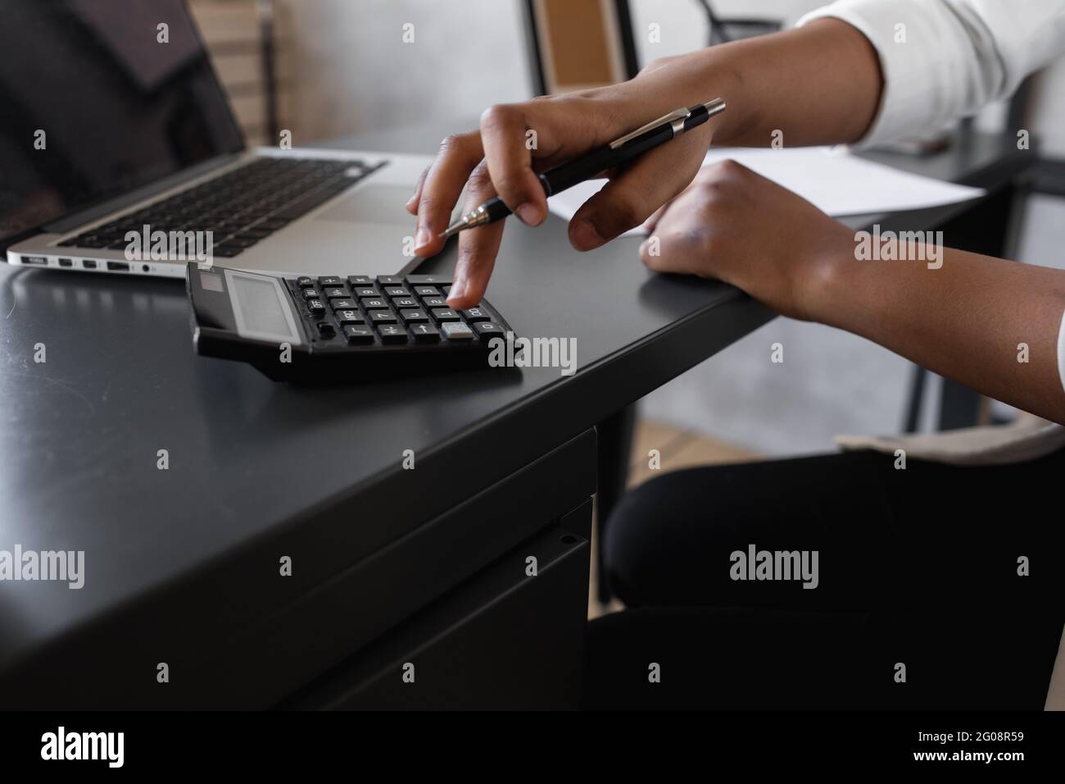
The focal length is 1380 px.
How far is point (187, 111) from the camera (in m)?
0.853
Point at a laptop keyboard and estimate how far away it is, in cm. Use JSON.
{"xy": [237, 202], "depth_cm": 75.4}
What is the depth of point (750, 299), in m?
0.672
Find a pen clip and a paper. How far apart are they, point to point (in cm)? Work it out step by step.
Pen clip: pixel (650, 126), depth ≈ 63.1 cm
Paper: pixel (816, 183), depth ≈ 85.8 cm
Gap in the image plane ≈ 12.2 cm
Depth gap = 85.8 − 63.1 = 22.7 cm
Total distance = √(gap in the image plane² + depth gap²) = √(12.2² + 22.7²) = 25.8 cm
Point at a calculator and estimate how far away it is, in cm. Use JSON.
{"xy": [339, 325], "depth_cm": 56.0}
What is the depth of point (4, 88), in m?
0.715
